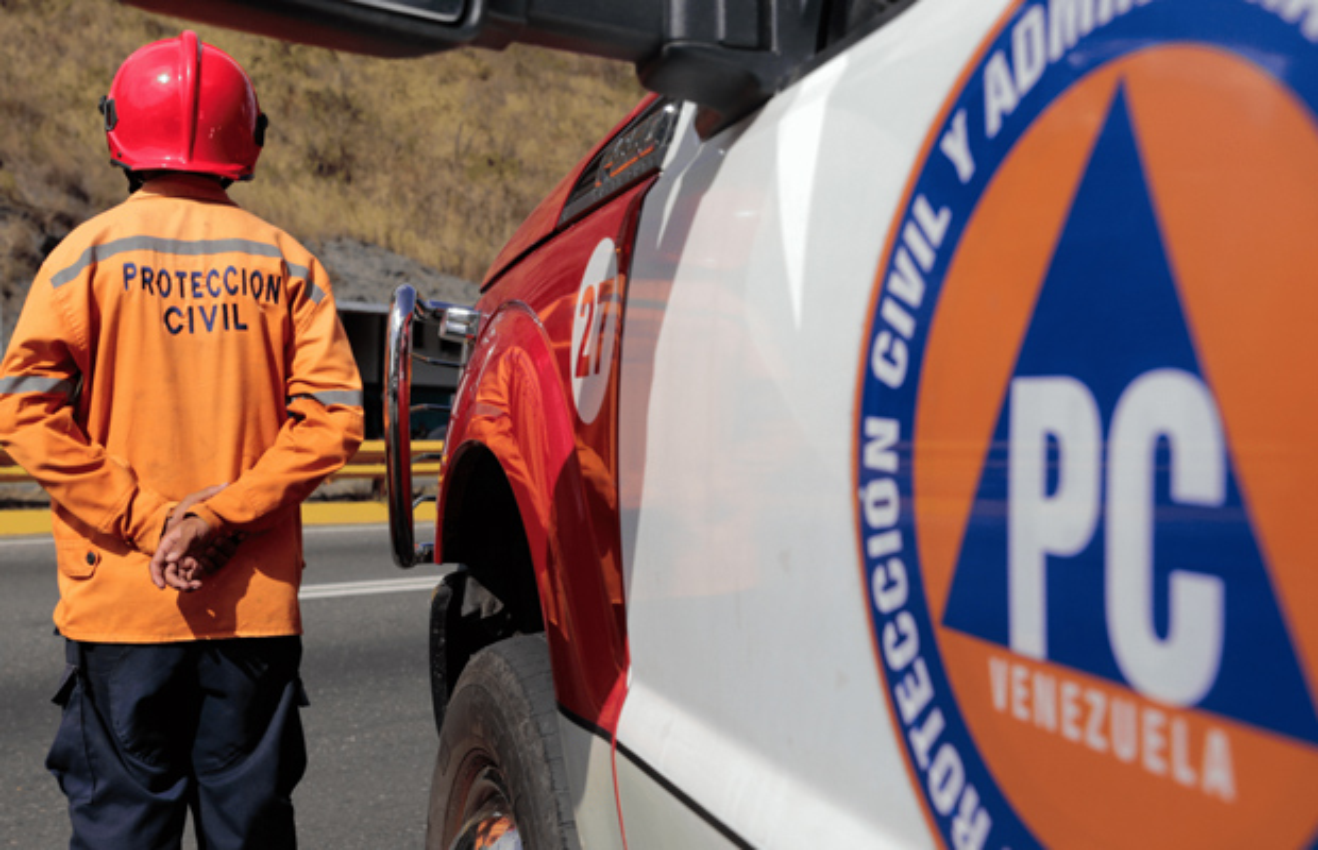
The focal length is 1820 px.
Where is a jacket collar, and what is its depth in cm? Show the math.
Position in the image: (183, 188)
Endpoints: (134, 192), (226, 192)
Size in the image = 226 - 134 = 92 px
Physical size ≈ 15.2 cm
Distance from the camera = focal length × physical size / size in the image = 1820 × 15.2 / 92 = 300.7 cm
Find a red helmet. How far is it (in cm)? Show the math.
Position in the image: (183, 111)
Endpoints: (111, 90), (264, 134)
Size in the image = √((264 - 111)² + (134 - 90)²) = 159 px
Physical size ≈ 26.3 cm
Distance from the camera = focal length × physical size / size in the image = 1820 × 26.3 / 159 = 301.0 cm
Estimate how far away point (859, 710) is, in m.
1.871
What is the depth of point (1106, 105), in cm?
169.7
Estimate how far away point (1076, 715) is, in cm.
169.8
